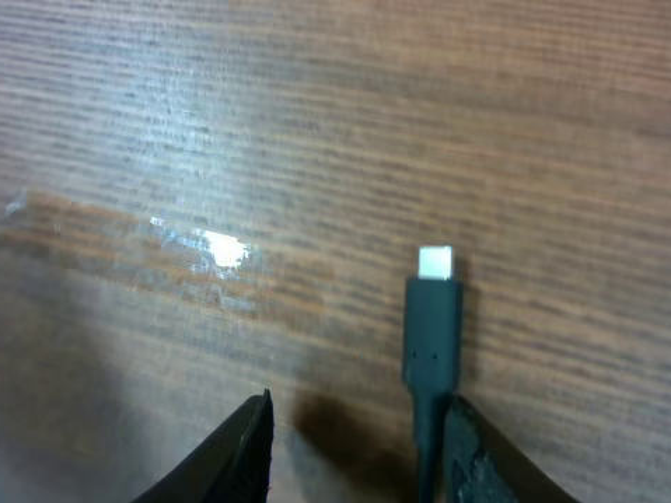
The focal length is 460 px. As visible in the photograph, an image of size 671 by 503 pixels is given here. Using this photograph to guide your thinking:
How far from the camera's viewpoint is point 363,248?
0.103m

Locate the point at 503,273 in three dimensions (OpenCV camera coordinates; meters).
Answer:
(0.036, 0.005, 0.096)

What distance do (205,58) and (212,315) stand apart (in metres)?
0.064

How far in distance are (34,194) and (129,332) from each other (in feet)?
0.151

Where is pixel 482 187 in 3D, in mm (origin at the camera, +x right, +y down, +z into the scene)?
(32, -14, 98)

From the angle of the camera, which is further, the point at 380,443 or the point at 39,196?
the point at 39,196

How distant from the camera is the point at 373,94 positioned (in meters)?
0.105

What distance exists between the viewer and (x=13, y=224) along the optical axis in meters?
0.124

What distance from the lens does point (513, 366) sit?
9.5 centimetres

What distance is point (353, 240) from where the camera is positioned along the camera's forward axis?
4.09 inches

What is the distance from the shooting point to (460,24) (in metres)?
0.101

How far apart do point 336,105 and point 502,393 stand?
74mm

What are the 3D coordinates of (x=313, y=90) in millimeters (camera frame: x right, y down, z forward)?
(-5, -38, 108)

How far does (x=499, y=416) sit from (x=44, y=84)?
14.1cm

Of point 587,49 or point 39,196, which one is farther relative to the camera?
point 39,196

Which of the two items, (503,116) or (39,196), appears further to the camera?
(39,196)

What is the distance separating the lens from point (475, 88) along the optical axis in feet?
0.327

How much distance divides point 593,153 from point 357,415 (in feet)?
0.251

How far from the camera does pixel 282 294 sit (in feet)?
0.350

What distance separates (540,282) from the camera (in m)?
0.095
